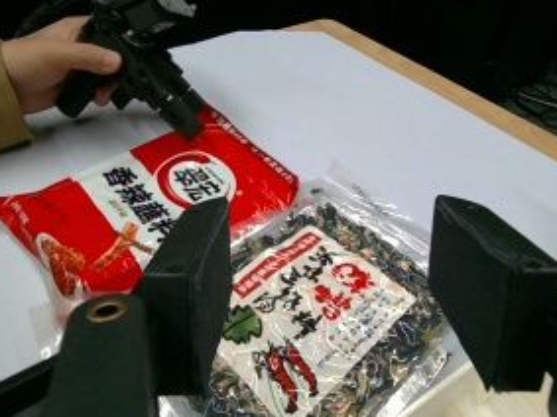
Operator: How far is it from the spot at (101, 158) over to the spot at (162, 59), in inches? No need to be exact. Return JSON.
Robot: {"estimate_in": 4}
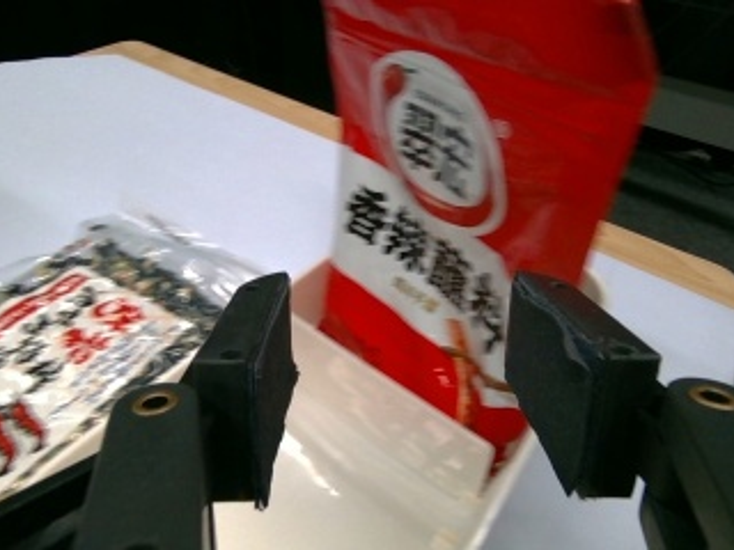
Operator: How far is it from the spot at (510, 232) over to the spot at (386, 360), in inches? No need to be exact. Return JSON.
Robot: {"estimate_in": 4}
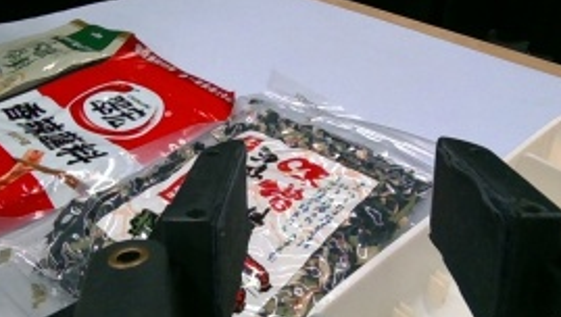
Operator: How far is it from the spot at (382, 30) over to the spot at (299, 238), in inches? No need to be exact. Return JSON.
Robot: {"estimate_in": 13}
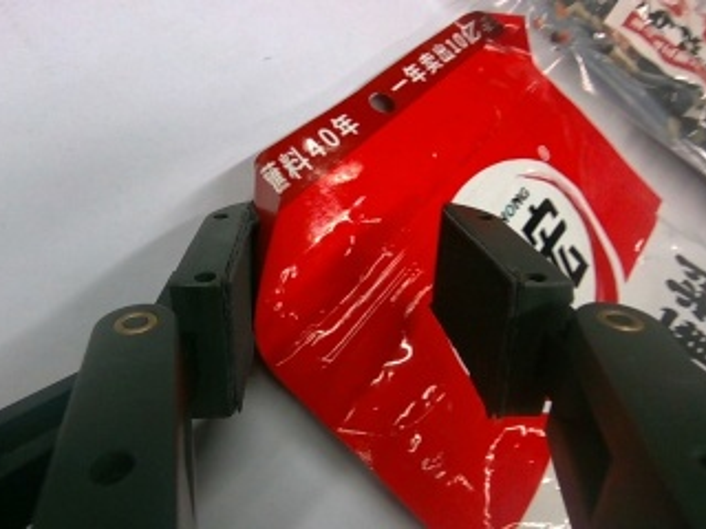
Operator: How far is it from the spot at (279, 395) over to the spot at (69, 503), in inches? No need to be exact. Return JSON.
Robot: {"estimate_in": 2}
